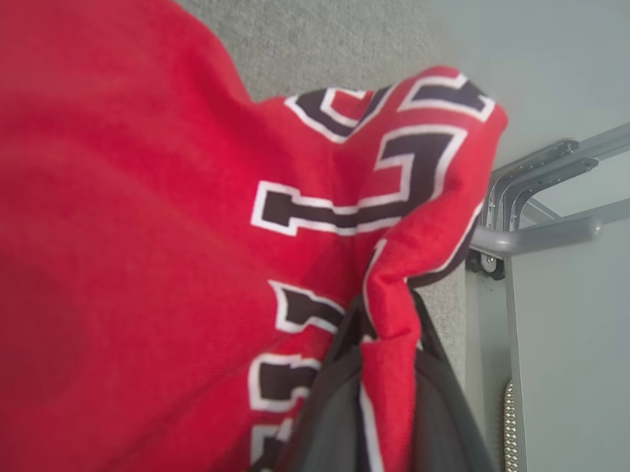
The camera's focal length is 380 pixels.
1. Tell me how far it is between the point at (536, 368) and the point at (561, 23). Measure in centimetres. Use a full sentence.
The Euclidean distance from the point at (536, 368) to the point at (561, 23) measures 48.7 centimetres.
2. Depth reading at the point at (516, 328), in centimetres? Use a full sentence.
From the viewpoint of this photo, the point at (516, 328) is 58.7 centimetres away.
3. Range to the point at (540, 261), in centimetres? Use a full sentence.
The point at (540, 261) has a depth from the camera of 59.5 centimetres.
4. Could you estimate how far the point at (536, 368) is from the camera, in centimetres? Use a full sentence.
The point at (536, 368) is at a depth of 54.0 centimetres.
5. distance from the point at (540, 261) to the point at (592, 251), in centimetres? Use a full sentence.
The direct distance between the point at (540, 261) and the point at (592, 251) works out to 8.2 centimetres.
